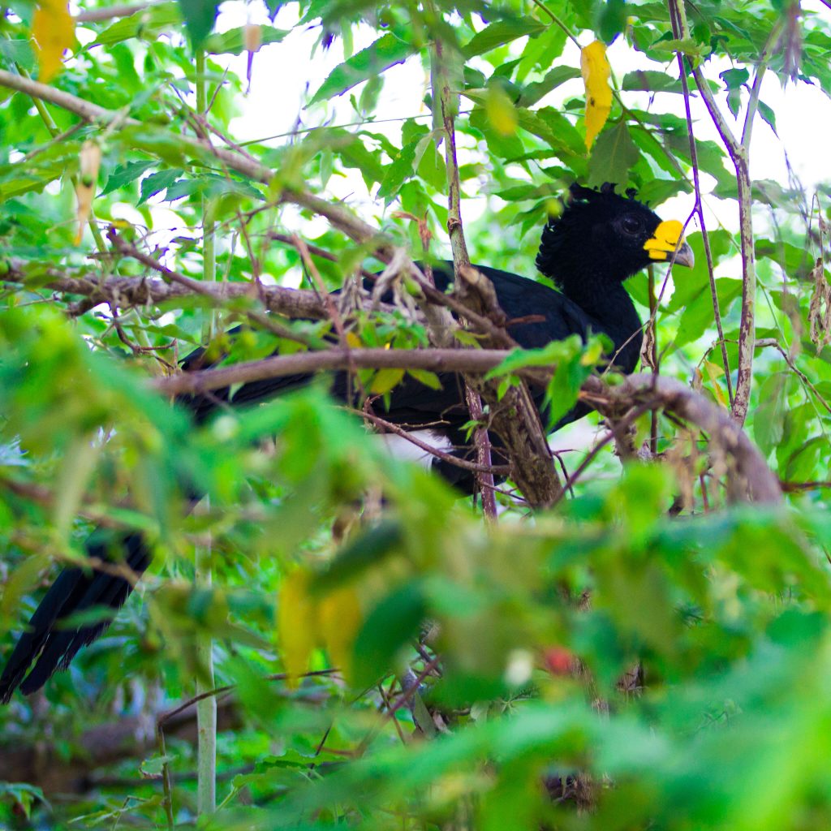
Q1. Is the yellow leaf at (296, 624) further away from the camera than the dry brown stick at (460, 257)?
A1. nope

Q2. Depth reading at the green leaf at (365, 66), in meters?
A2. 1.34 metres

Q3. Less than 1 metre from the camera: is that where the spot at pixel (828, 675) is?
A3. yep

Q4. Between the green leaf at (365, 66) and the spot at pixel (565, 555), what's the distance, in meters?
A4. 0.66 metres

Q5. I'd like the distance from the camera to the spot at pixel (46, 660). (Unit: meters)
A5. 1.39 metres

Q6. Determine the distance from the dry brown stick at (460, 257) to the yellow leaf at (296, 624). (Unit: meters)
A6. 0.50 metres

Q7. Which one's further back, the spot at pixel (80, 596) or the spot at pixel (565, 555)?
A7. the spot at pixel (80, 596)

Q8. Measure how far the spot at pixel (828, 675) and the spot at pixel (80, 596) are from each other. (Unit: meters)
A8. 0.88 metres

